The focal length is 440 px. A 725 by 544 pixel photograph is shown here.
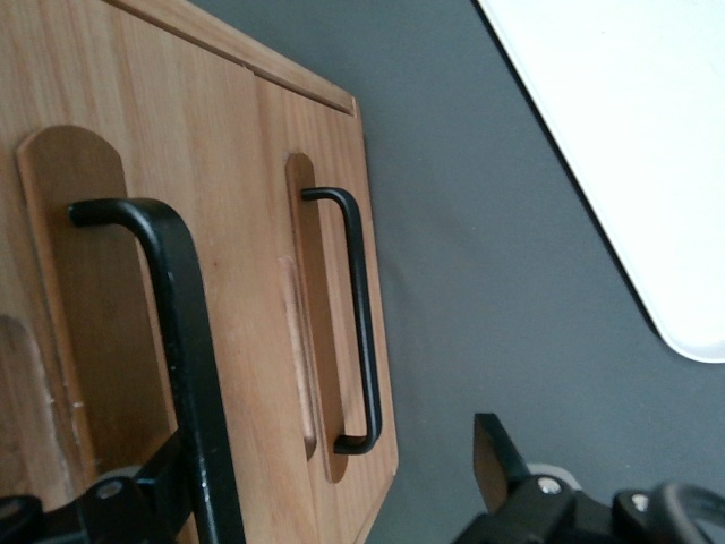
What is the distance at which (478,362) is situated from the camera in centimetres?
37.8

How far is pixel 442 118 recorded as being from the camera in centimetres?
34.9

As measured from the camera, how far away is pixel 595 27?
302 mm

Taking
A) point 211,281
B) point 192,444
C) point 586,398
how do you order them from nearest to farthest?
point 192,444 < point 211,281 < point 586,398

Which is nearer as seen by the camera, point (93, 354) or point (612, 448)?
point (93, 354)

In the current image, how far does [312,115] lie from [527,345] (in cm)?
24.7

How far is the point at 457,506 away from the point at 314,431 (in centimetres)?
22.7

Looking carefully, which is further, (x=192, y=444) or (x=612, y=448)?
(x=612, y=448)

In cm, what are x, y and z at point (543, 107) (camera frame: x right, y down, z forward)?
(13.0, -12.2, 32.0)

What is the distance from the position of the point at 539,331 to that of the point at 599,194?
116 mm

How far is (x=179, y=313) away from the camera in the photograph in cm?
11.7

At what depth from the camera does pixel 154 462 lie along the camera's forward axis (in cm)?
11.0

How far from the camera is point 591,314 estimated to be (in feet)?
1.116

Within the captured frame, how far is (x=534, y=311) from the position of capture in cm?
35.4

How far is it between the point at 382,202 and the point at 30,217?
0.284 metres

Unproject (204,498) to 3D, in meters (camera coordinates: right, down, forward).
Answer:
(-0.044, 0.062, 0.118)

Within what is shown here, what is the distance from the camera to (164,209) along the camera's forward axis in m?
0.124

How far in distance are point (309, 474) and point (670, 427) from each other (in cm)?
28.2

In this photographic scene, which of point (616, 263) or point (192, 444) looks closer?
point (192, 444)

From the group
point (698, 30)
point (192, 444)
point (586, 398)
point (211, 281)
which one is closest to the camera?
point (192, 444)

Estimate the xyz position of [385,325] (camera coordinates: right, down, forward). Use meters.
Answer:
(0.017, 0.049, 0.401)

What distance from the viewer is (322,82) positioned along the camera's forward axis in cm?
30.7

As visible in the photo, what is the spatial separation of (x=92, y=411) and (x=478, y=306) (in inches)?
11.73
